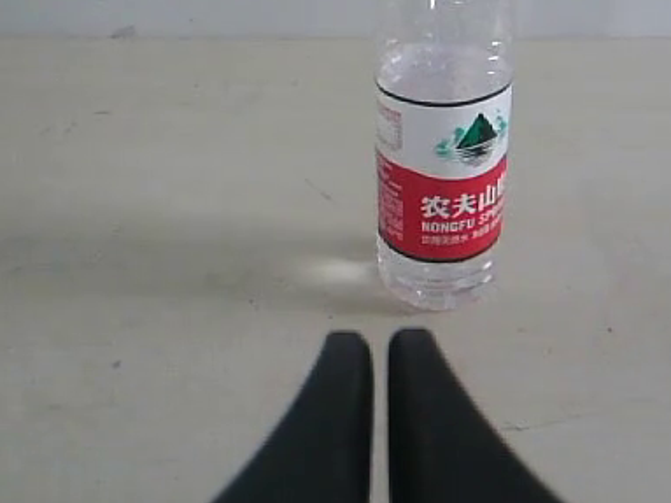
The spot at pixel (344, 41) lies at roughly 69.1 cm from the camera.
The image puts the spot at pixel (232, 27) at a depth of 69.2 cm.
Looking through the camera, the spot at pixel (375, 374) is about 10.2 cm away.
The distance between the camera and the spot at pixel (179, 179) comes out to 54.9 cm.
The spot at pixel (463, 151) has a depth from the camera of 38.1 cm.
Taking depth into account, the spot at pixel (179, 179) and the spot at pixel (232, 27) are 19.8 cm apart.
